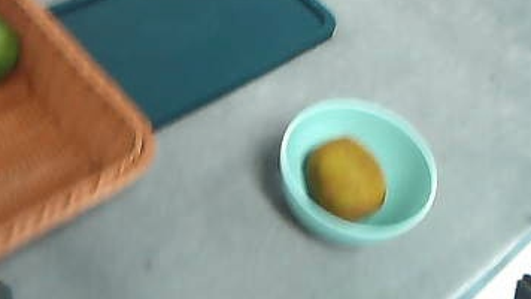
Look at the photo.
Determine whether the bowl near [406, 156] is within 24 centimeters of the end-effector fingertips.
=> no
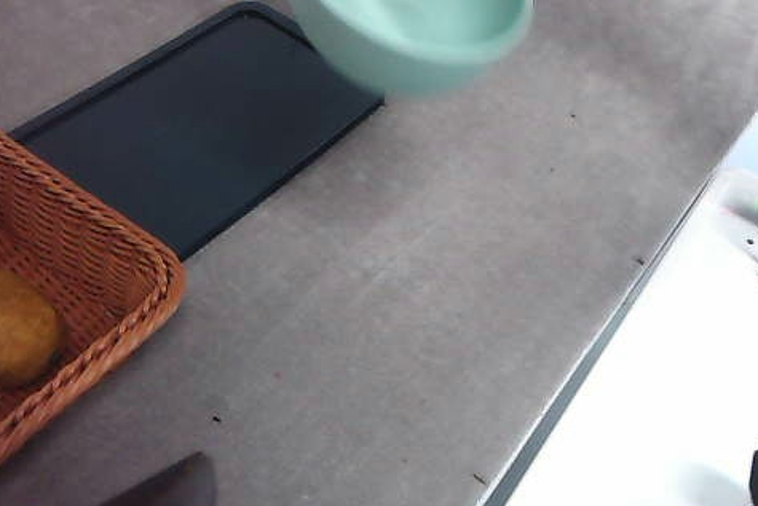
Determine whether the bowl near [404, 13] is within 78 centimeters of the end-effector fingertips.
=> yes
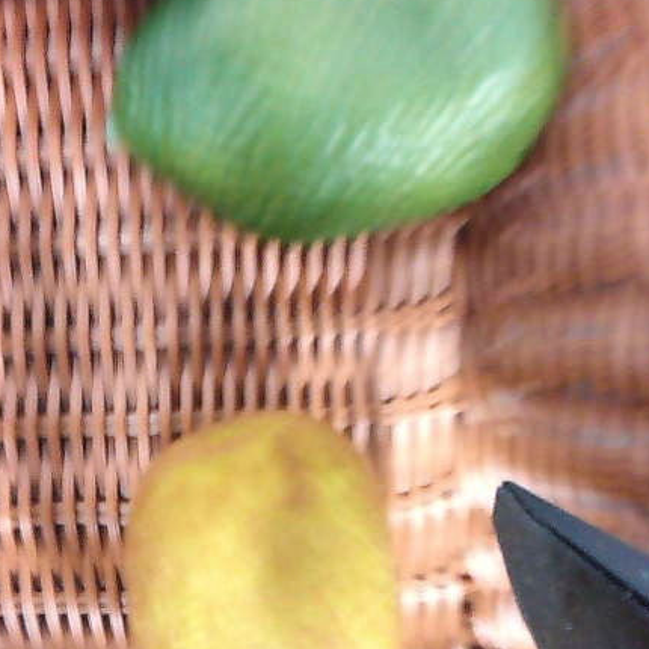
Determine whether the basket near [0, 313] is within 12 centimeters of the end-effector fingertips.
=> yes
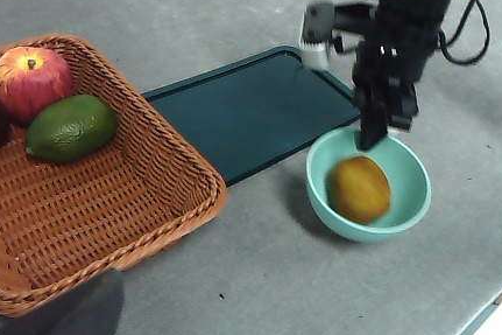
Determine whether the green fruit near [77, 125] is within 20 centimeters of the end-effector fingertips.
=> no
